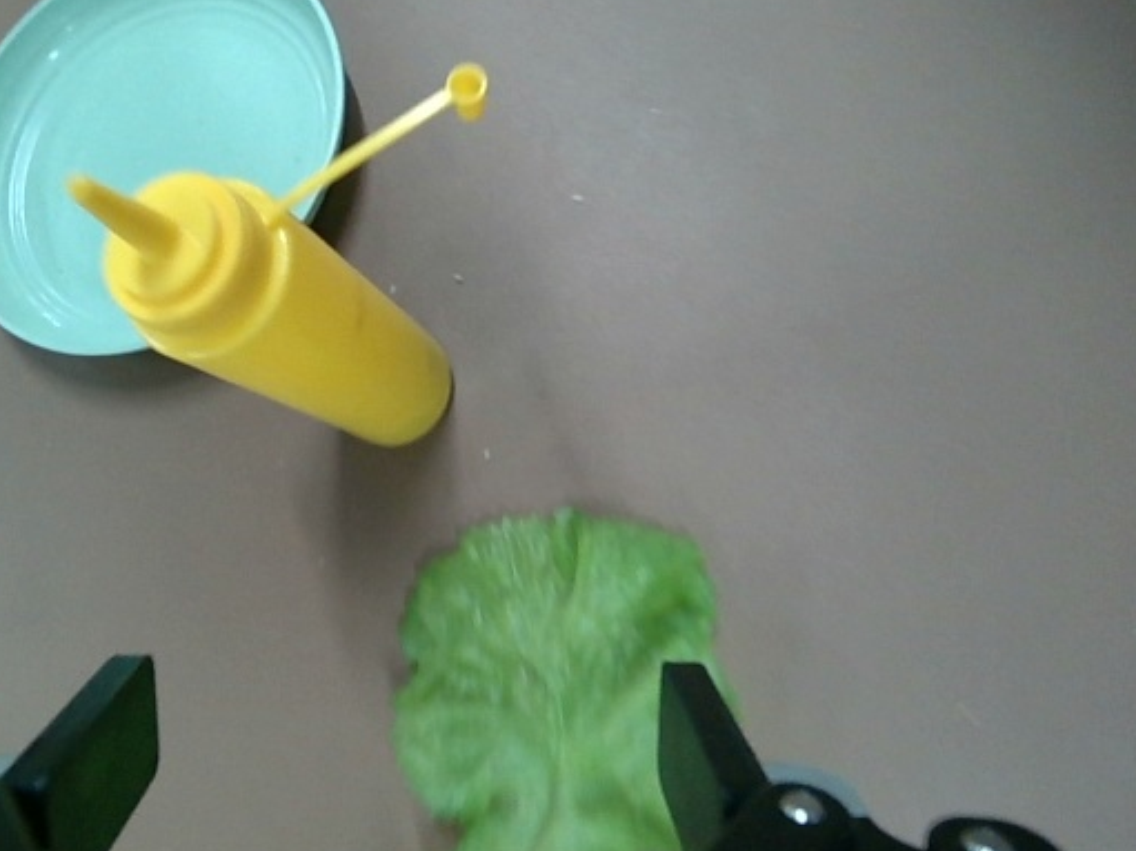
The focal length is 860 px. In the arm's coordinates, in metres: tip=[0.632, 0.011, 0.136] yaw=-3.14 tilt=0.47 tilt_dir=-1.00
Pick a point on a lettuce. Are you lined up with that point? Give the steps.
Lettuce: at (543, 629)
Spot straight below the gripper: (533, 652)
Error right in the picture ≈ 0.004 m
Error up in the picture ≈ 0.006 m
Picture right, in the arm's axes = (cos(yaw), sin(yaw)) = (cos(-3.14), sin(-3.14)) = (-1.000, -0.002)
Picture up, in the arm's axes = (-sin(yaw), cos(yaw)) = (0.002, -1.000)
Move = error right × picture right + error up × picture up = 0.004 × (-1.000, -0.002) + 0.006 × (0.002, -1.000) = (-0.004, -0.006) m
New position = tip + move = (0.632, 0.011) + (-0.004, -0.006) = (0.628, 0.005) m
Length of the move = √((-0.004)² + (-0.006)²) = 0.007 m
Lined up (within 0.02 m)? 0.007 < 0.02, so yes
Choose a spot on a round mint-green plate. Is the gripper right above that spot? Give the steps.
Round mint-green plate: at (178, 54)
Spot straight below the gripper: (533, 652)
Error right in the picture ≈ -0.163 m
Error up in the picture ≈ 0.264 m
Picture right, in the arm's axes = (cos(yaw), sin(yaw)) = (cos(-3.14), sin(-3.14)) = (-1.000, -0.002)
Picture up, in the arm's axes = (-sin(yaw), cos(yaw)) = (0.002, -1.000)
Move = error right × picture right + error up × picture up = -0.163 × (-1.000, -0.002) + 0.264 × (0.002, -1.000) = (0.164, -0.264) m
New position = tip + move = (0.632, 0.011) + (0.164, -0.264) = (0.796, -0.253) m
Length of the move = √(0.164² + (-0.264)²) = 0.311 m
Lined up (within 0.02 m)? 0.311 ≥ 0.02, so no
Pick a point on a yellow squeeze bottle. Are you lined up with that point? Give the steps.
Yellow squeeze bottle: at (227, 285)
Spot straight below the gripper: (533, 652)
Error right in the picture ≈ -0.040 m
Error up in the picture ≈ 0.081 m
Picture right, in the arm's axes = (cos(yaw), sin(yaw)) = (cos(-3.14), sin(-3.14)) = (-1.000, -0.002)
Picture up, in the arm's axes = (-sin(yaw), cos(yaw)) = (0.002, -1.000)
Move = error right × picture right + error up × picture up = -0.040 × (-1.000, -0.002) + 0.081 × (0.002, -1.000) = (0.040, -0.081) m
New position = tip + move = (0.632, 0.011) + (0.040, -0.081) = (0.672, -0.070) m
Length of the move = √(0.040² + (-0.081)²) = 0.090 m
Lined up (within 0.02 m)? 0.090 ≥ 0.02, so no
